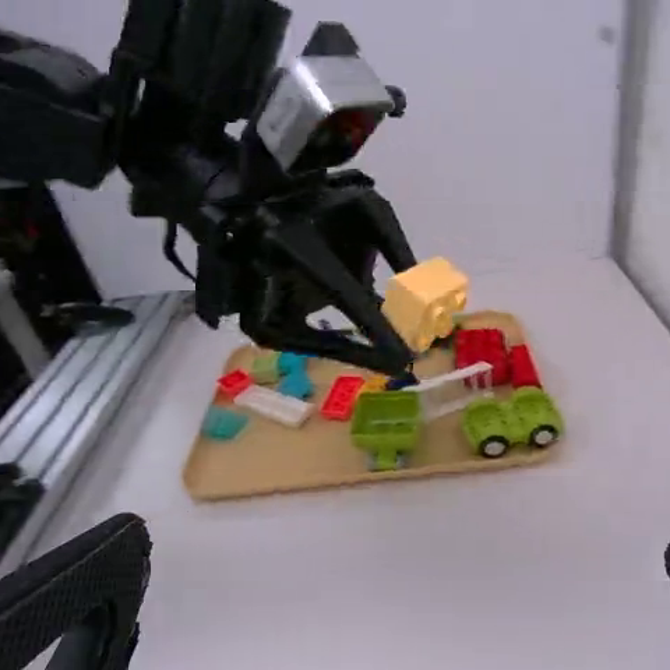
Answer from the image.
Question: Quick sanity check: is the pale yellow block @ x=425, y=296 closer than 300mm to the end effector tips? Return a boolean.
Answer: true

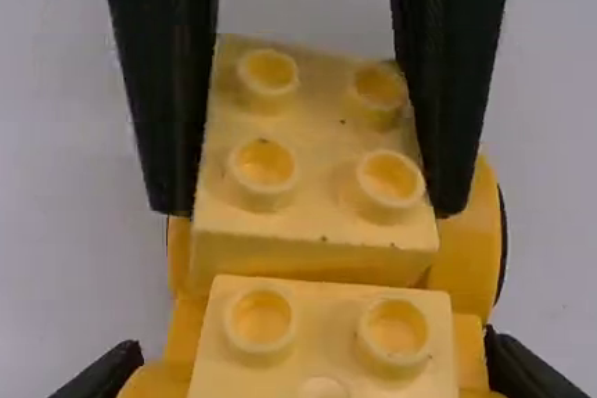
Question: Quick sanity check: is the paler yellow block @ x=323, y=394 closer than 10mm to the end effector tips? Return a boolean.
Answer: false

